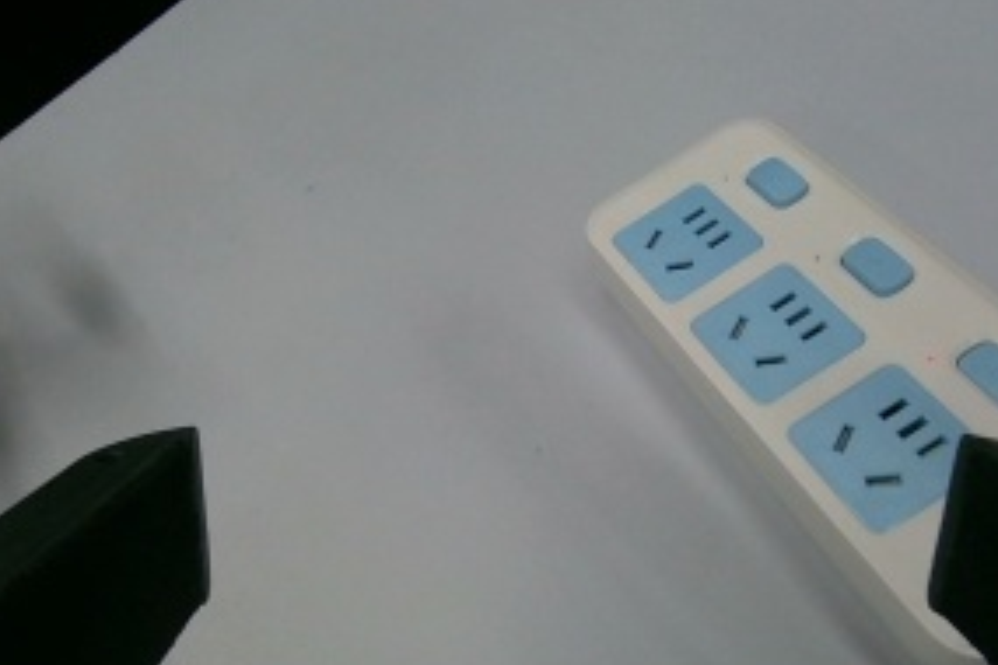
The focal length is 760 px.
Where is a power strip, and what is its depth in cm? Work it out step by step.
Pixel: (887, 351)
Endpoints: (775, 475), (993, 295)
Apparent size = sqrt((993 - 775)^2 + (475 - 295)^2) = 283 px
Real size ≈ 7.3 cm
Distance from the camera = focal length * real size / apparent size = 760 * 7.3 / 283 = 19.6 cm
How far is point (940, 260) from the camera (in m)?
0.20
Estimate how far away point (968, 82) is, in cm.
26.0
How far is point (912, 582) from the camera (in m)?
0.17
